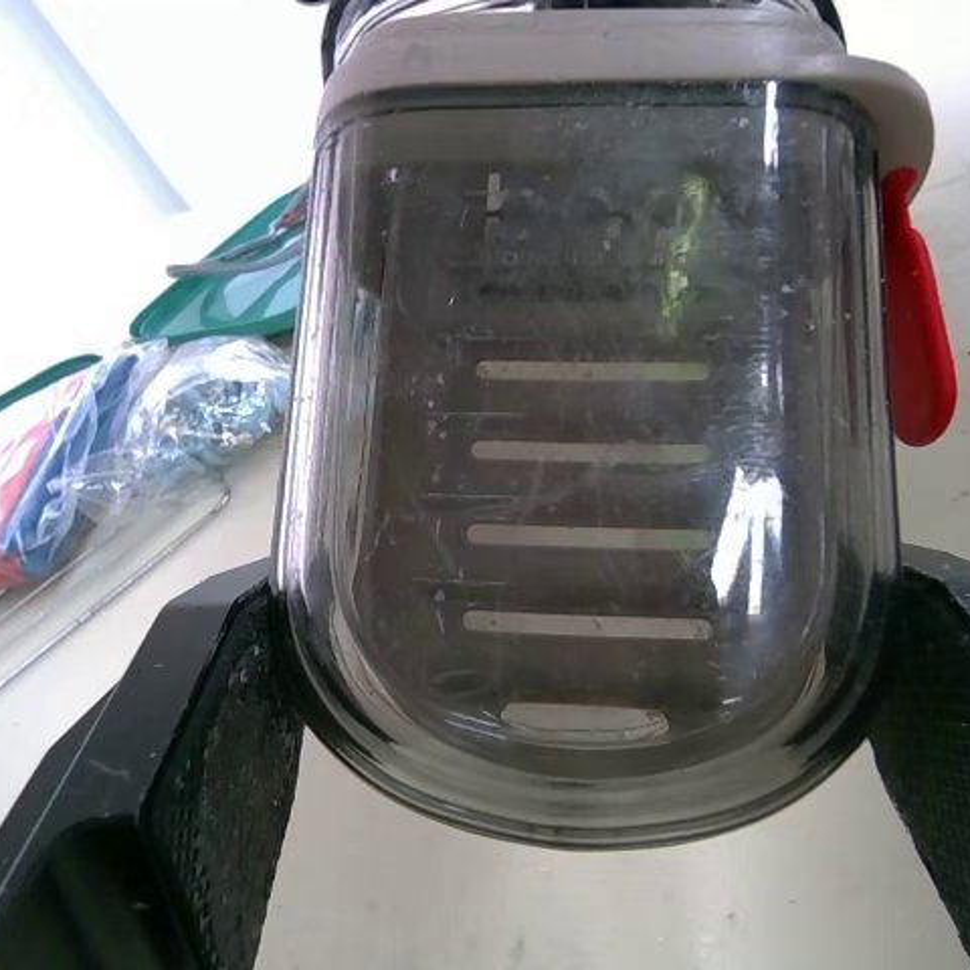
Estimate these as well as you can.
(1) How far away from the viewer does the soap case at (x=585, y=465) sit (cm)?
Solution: 7.9 cm
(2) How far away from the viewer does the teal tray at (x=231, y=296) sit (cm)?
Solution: 53.8 cm
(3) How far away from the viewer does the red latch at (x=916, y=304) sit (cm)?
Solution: 8.2 cm
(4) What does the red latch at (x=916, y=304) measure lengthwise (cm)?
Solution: 3.0 cm
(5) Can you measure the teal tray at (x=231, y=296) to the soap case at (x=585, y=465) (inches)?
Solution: 20.2 in
